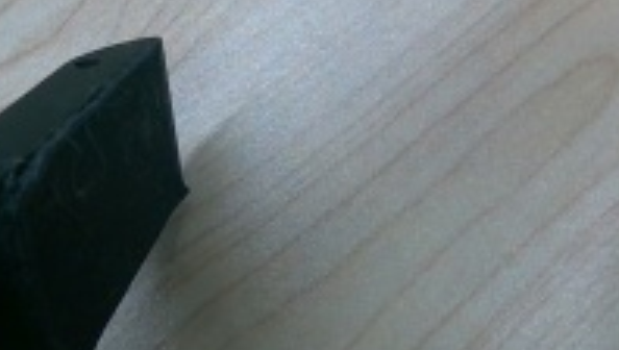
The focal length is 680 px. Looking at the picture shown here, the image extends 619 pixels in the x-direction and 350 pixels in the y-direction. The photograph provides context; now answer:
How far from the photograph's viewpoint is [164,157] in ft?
0.287

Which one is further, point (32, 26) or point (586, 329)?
point (32, 26)

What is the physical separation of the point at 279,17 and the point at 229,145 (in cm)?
2.3

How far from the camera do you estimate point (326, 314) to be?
0.319 ft

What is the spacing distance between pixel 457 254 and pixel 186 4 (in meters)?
0.060

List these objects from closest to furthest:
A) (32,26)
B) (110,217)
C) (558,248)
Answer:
(110,217), (558,248), (32,26)

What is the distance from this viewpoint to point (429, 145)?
10.2cm

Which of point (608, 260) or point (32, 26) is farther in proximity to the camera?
point (32, 26)

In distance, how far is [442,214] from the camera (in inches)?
3.89

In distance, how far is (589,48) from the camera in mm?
103

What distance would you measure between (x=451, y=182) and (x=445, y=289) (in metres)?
0.015

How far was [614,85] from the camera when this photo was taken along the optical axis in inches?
3.95

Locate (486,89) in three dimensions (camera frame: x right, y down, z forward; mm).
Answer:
(28, -13, 103)

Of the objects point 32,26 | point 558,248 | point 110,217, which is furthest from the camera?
point 32,26

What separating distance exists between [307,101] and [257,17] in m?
0.018

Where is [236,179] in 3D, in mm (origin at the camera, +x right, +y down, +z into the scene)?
(-10, 0, 105)

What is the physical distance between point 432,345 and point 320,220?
2.4 cm

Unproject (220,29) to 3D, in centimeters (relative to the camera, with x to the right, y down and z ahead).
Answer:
(-1.4, -2.4, 11.3)

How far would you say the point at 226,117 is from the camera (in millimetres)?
108

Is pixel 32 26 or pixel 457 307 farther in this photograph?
pixel 32 26

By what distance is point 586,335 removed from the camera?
0.299ft

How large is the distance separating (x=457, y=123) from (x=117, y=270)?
53 millimetres

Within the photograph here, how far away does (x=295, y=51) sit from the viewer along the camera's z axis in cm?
10.9
